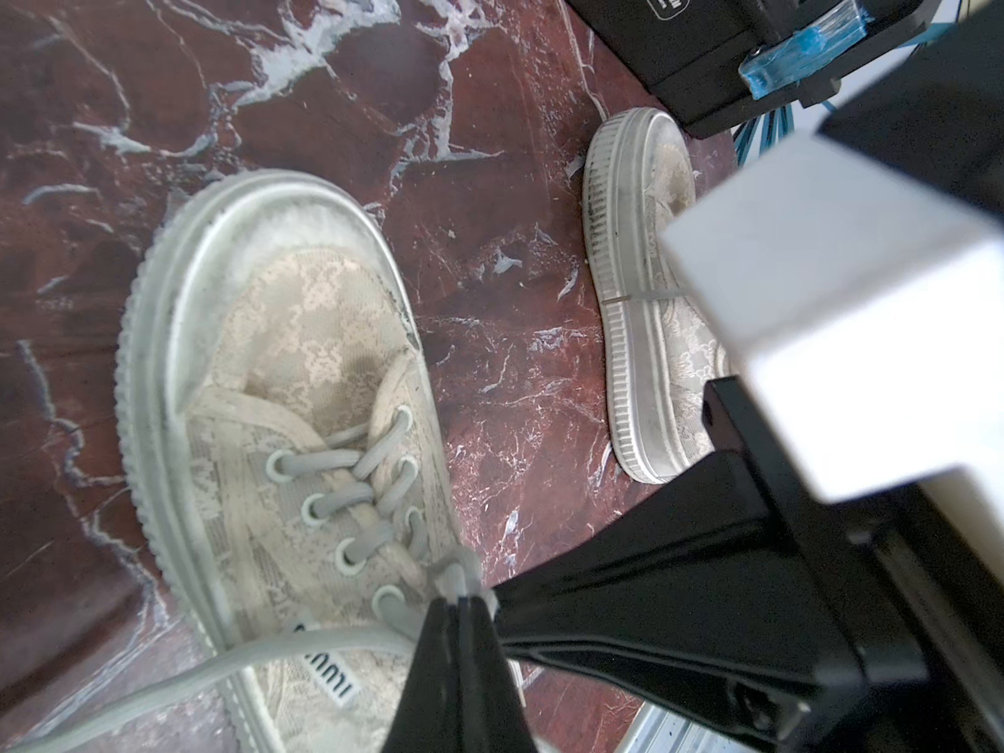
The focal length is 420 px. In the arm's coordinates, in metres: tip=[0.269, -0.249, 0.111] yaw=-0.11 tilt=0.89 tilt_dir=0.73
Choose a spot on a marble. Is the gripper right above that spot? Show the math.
Marble: at (48, 118)
Spot straight below the gripper: (398, 586)
Error right in the picture ≈ -0.088 m
Error up in the picture ≈ 0.131 m
Picture right, in the arm's axes = (cos(yaw), sin(yaw)) = (cos(-0.11), sin(-0.11)) = (0.994, -0.110)
Picture up, in the arm's axes = (-sin(yaw), cos(yaw)) = (0.110, 0.994)
Move = error right × picture right + error up × picture up = -0.088 × (0.994, -0.110) + 0.131 × (0.110, 0.994) = (-0.073, 0.140) m
Target = tip + move = (0.269, -0.249) + (-0.073, 0.140) = (0.196, -0.109) m
Length of the move = √((-0.073)² + 0.140²) = 0.158 m
Lined up (within 0.02 m)? 0.158 ≥ 0.02, so no
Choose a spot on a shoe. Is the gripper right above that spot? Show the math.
Shoe: at (638, 189)
Spot straight below the gripper: (398, 586)
Error right in the picture ≈ 0.192 m
Error up in the picture ≈ 0.190 m
Picture right, in the arm's axes = (cos(yaw), sin(yaw)) = (cos(-0.11), sin(-0.11)) = (0.994, -0.110)
Picture up, in the arm's axes = (-sin(yaw), cos(yaw)) = (0.110, 0.994)
Move = error right × picture right + error up × picture up = 0.192 × (0.994, -0.110) + 0.190 × (0.110, 0.994) = (0.212, 0.168) m
Target = tip + move = (0.269, -0.249) + (0.212, 0.168) = (0.481, -0.081) m
Length of the move = √(0.212² + 0.168²) = 0.270 m
Lined up (within 0.02 m)? 0.270 ≥ 0.02, so no
